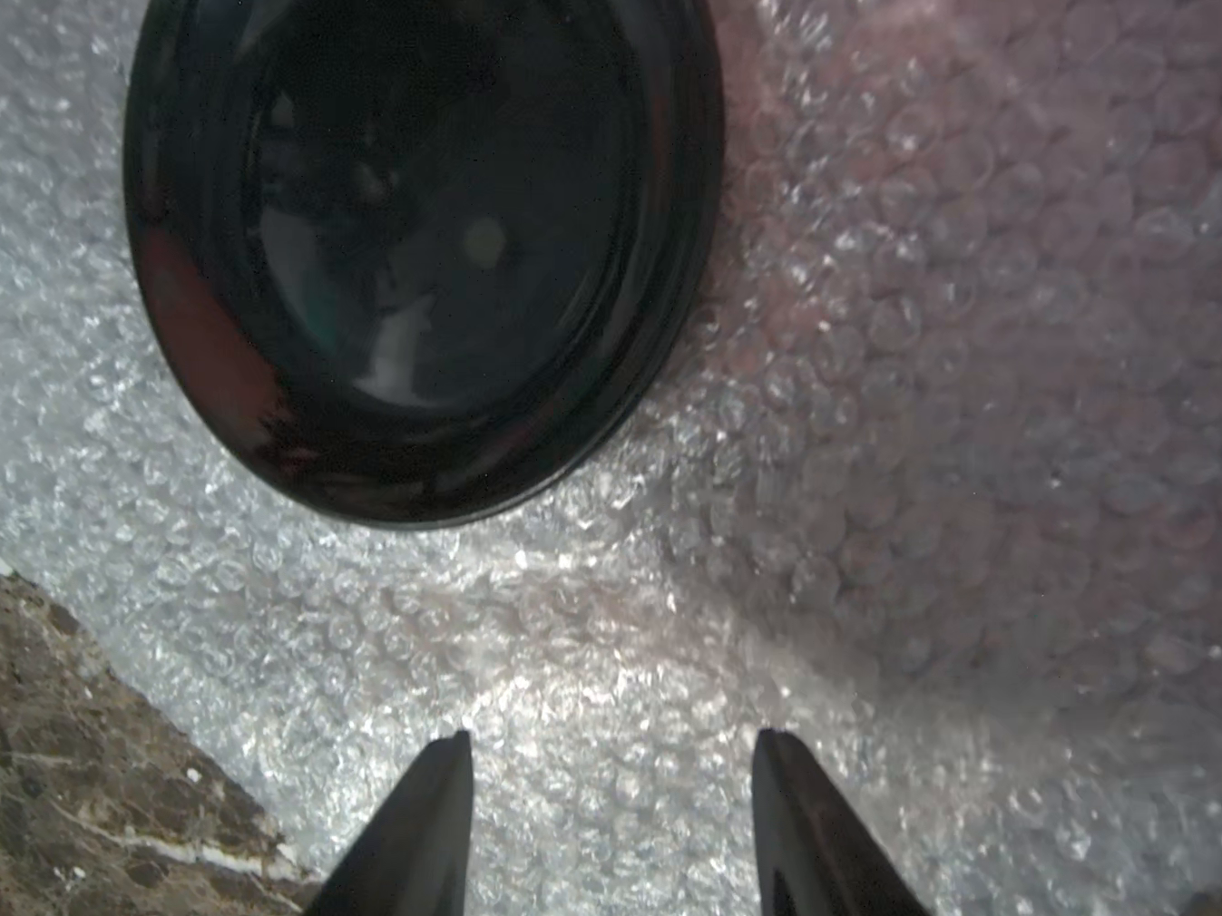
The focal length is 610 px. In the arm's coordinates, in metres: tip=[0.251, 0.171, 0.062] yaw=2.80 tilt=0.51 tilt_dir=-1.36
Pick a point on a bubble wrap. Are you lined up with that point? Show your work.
Bubble wrap: at (1031, 501)
Spot straight below the gripper: (666, 646)
Error right in the image ≈ 0.072 m
Error up in the image ≈ 0.036 m
Image right, in the arm's axes = (cos(yaw), sin(yaw)) = (cos(2.80), sin(2.80)) = (-0.942, 0.335)
Image up, in the arm's axes = (-sin(yaw), cos(yaw)) = (-0.335, -0.942)
Move = error right × image right + error up × image up = 0.072 × (-0.942, 0.335) + 0.036 × (-0.335, -0.942) = (-0.080, -0.010) m
New position = tip + move = (0.251, 0.171) + (-0.080, -0.010) = (0.171, 0.161) m
Distance to move = √((-0.080)² + (-0.010)²) = 0.081 m
Lined up (within 0.02 m)? 0.081 ≥ 0.02, so no
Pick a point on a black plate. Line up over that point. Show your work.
Black plate: at (421, 145)
Spot straight below the gripper: (666, 646)
Error right in the image ≈ -0.051 m
Error up in the image ≈ 0.106 m
Image right, in the arm's axes = (cos(yaw), sin(yaw)) = (cos(2.80), sin(2.80)) = (-0.942, 0.335)
Image up, in the arm's axes = (-sin(yaw), cos(yaw)) = (-0.335, -0.942)
Move = error right × image right + error up × image up = -0.051 × (-0.942, 0.335) + 0.106 × (-0.335, -0.942) = (0.013, -0.117) m
New position = tip + move = (0.251, 0.171) + (0.013, -0.117) = (0.264, 0.054) m
Distance to move = √(0.013² + (-0.117)²) = 0.118 m
Lined up to begin with (within 0.02 m)? 0.118 ≥ 0.02, so no
